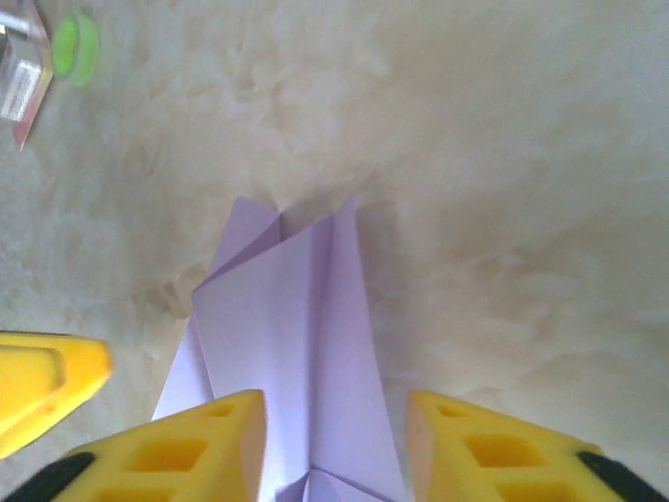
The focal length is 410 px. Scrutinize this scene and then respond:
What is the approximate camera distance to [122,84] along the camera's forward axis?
0.256 m

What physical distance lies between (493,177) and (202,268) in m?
0.147

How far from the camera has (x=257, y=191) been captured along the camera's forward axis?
7.34 inches

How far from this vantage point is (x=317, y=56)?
16.6 centimetres

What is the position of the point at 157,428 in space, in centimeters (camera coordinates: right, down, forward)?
(-3.1, 3.1, 7.2)

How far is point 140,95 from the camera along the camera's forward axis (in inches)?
9.59

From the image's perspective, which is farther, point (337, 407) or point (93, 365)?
point (93, 365)

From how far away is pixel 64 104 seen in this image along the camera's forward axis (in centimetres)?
30.5

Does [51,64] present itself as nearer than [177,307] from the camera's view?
No

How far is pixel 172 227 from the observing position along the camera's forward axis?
0.225 m

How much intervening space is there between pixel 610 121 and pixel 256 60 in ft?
0.474

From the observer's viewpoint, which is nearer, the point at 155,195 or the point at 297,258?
the point at 297,258

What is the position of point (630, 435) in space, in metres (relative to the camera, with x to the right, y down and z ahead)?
(0.078, 0.047, 0.107)

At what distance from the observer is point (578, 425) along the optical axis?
0.114 meters

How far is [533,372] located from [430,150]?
0.077 m

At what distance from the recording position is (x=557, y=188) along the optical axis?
11.7cm

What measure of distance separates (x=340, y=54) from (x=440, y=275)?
94 mm

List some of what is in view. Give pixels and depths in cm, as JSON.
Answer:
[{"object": "plane", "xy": [303, 335], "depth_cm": 15.3}]
